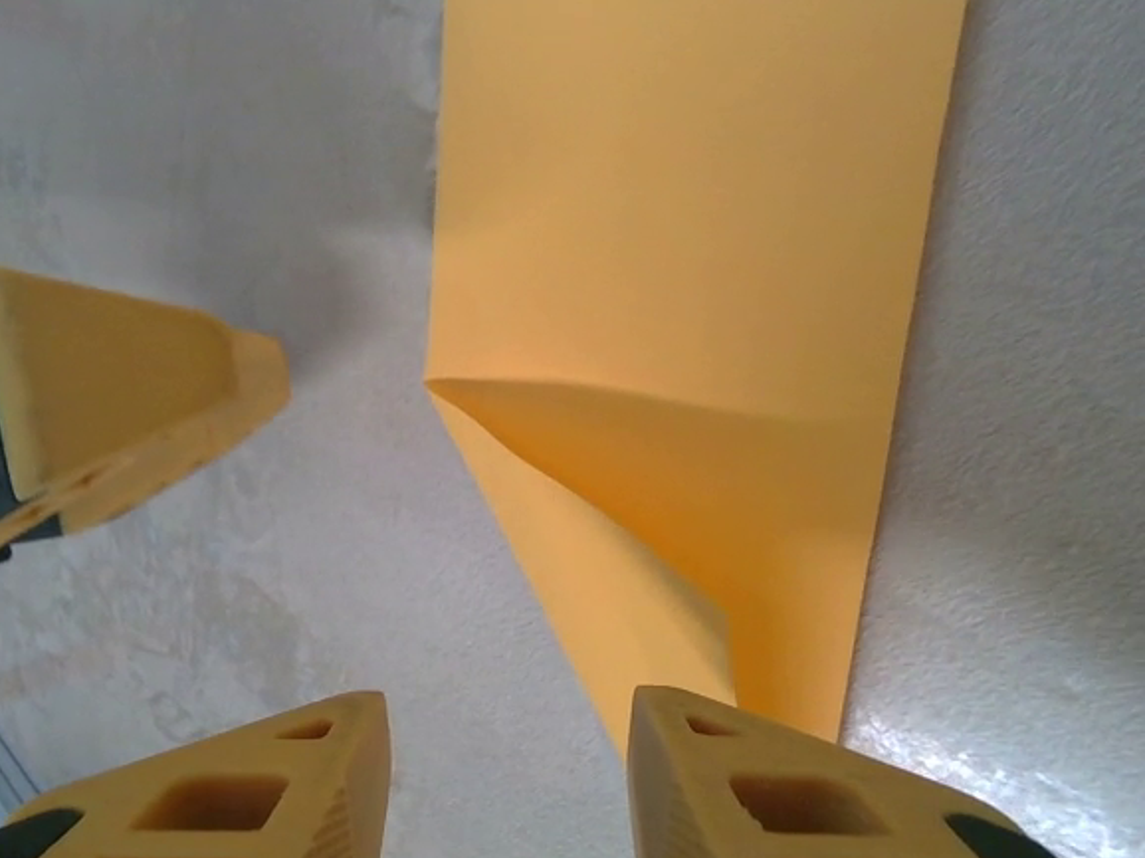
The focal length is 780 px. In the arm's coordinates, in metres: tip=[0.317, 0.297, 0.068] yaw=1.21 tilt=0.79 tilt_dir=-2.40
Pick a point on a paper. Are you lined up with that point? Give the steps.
Paper: pixel (684, 189)
Where the gripper would land, going straight down: (728, 607)
Gap right in the picture ~ -0.009 m
Gap up in the picture ~ 0.070 m
Picture right, in the arm's axes = (cos(yaw), sin(yaw)) = (cos(1.21), sin(1.21)) = (0.353, 0.936)
Picture up, in the arm's axes = (-sin(yaw), cos(yaw)) = (-0.936, 0.353)
Move = gap right * picture right + gap up * picture up = -0.009 * (0.353, 0.936) + 0.070 * (-0.936, 0.353) = (-0.069, 0.016) m
New position = tip + move = (0.317, 0.297) + (-0.069, 0.016) = (0.248, 0.313) m
Length of the move = sqrt((-0.069)**2 + 0.016**2) = 0.071 m
Lined up (within 0.02 m)? 0.071 >= 0.02, so no
